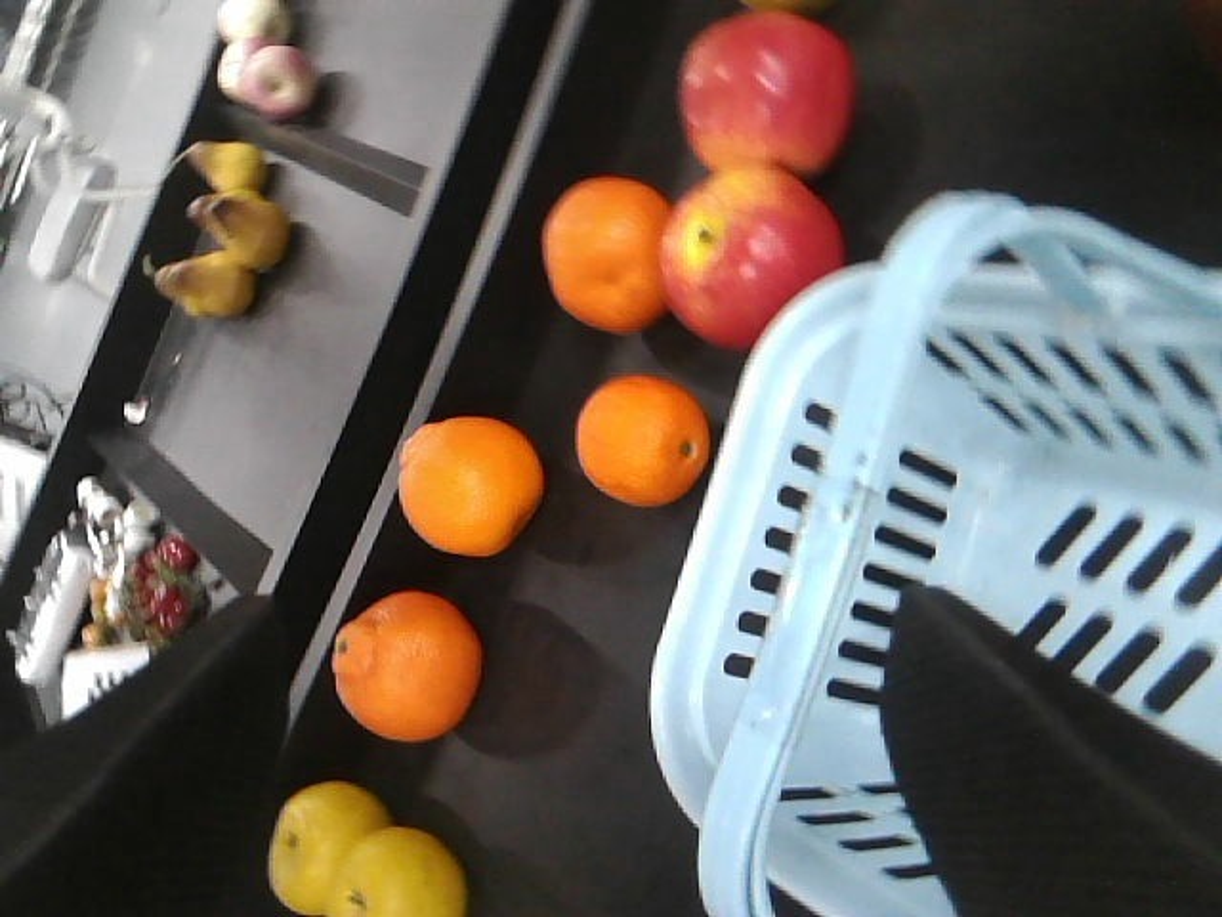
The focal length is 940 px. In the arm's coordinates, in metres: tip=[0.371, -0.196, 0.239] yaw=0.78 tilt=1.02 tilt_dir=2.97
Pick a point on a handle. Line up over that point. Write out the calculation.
Handle: pixel (961, 228)
Where the gripper would land: (1196, 759)
Gap right in the image ≈ 0.026 m, after correcting for the viewing angle (in raw pixels, the point is left of the landing spot)
Gap up in the image ≈ 0.098 m
Image right, in the arm's axes = (cos(yaw), sin(yaw)) = (cos(0.78), sin(0.78)) = (0.711, 0.703)
Image up, in the arm's axes = (-sin(yaw), cos(yaw)) = (-0.703, 0.711)
Move = gap right * image right + gap up * image up = 0.026 * (0.711, 0.703) + 0.098 * (-0.703, 0.711) = (-0.050, 0.088) m
New position = tip + move = (0.371, -0.196) + (-0.050, 0.088) = (0.321, -0.108) m
Distance to move = sqrt((-0.050)^2 + 0.088^2) = 0.101 m
Lined up before the move (within 0.02 m)? 0.101 >= 0.02, so no
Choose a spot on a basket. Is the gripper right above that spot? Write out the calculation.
Basket: pixel (978, 415)
Where the gripper would land: (1196, 759)
Gap right in the image ≈ -0.041 m
Gap up in the image ≈ 0.133 m
Image right, in the arm's axes = (cos(yaw), sin(yaw)) = (cos(0.78), sin(0.78)) = (0.711, 0.703)
Image up, in the arm's axes = (-sin(yaw), cos(yaw)) = (-0.703, 0.711)
Move = gap right * image right + gap up * image up = -0.041 * (0.711, 0.703) + 0.133 * (-0.703, 0.711) = (-0.123, 0.066) m
New position = tip + move = (0.371, -0.196) + (-0.123, 0.066) = (0.248, -0.130) m
Distance to move = sqrt((-0.123)^2 + 0.066^2) = 0.140 m
Lined up (within 0.02 m)? 0.140 >= 0.02, so no
